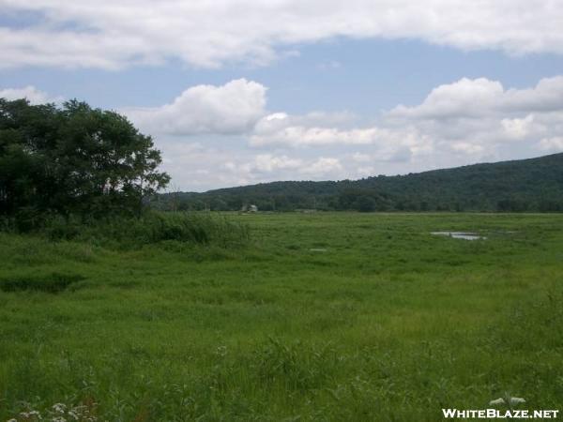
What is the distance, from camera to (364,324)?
32.4ft

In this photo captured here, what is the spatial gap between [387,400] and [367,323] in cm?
449

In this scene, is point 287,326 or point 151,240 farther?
point 151,240

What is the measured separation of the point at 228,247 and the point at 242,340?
12.0 metres

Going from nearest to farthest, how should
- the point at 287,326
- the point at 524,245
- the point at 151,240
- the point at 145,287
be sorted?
the point at 287,326, the point at 145,287, the point at 151,240, the point at 524,245

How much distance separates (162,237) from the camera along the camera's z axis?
2092 cm

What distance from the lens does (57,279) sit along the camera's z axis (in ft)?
50.4

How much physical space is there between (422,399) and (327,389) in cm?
100

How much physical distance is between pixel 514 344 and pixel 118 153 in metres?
17.5

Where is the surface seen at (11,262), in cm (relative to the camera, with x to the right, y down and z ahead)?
(-742, 141, 1656)

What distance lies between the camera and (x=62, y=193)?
2211 cm

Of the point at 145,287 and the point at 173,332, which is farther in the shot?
the point at 145,287

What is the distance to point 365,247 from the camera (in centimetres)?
2548

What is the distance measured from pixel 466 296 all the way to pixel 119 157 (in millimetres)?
14218

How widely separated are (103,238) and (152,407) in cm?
1552

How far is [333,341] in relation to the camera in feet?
27.5

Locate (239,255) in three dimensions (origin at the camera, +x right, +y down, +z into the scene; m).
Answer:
(-1.35, 1.44, 19.45)

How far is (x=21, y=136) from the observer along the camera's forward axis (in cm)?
2281

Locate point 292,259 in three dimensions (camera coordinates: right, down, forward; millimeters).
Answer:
(348, 1560, 19438)

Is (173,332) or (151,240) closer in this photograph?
(173,332)

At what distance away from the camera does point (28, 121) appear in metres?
23.6

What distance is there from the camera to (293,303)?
12.3 meters

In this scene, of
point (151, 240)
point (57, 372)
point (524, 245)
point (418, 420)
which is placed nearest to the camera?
point (418, 420)
